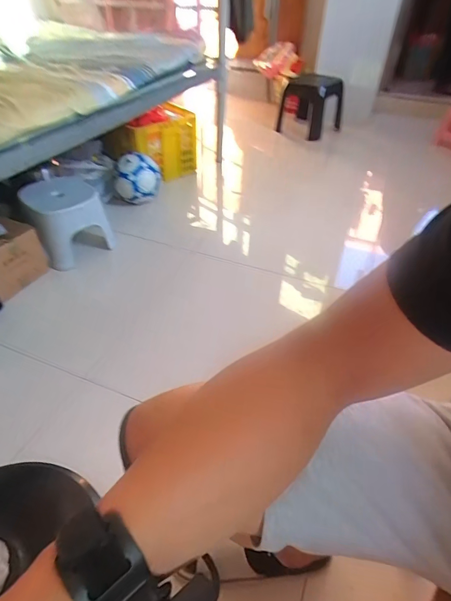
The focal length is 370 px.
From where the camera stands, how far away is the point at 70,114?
921mm

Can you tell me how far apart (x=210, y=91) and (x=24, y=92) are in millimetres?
1475

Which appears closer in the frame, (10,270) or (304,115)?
(10,270)

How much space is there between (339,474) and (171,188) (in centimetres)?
162.6

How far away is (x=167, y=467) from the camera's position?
225mm

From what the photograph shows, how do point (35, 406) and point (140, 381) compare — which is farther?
point (140, 381)

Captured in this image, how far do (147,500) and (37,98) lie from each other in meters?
1.025

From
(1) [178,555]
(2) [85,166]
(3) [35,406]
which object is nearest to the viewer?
(1) [178,555]

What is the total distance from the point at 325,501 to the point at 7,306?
107.8 cm

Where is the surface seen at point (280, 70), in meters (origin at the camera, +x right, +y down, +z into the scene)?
(0.332, -1.397, 2.219)

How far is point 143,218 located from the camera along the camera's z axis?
59.83 inches

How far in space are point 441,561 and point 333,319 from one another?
249 millimetres

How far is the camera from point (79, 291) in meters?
1.309

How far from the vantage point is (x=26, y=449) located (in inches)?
34.26

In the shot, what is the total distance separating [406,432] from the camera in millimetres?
342

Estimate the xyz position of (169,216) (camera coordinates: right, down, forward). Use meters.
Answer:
(-0.253, -0.376, 1.640)

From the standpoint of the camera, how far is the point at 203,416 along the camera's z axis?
0.256 meters

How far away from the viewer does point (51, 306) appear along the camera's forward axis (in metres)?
1.253

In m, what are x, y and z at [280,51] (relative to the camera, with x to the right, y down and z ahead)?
(0.315, -1.430, 2.102)

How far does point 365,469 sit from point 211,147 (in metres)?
2.648

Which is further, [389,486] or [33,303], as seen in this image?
[33,303]

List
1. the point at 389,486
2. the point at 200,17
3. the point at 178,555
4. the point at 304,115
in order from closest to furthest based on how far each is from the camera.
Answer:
the point at 178,555 < the point at 389,486 < the point at 200,17 < the point at 304,115

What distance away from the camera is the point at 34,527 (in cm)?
63.6
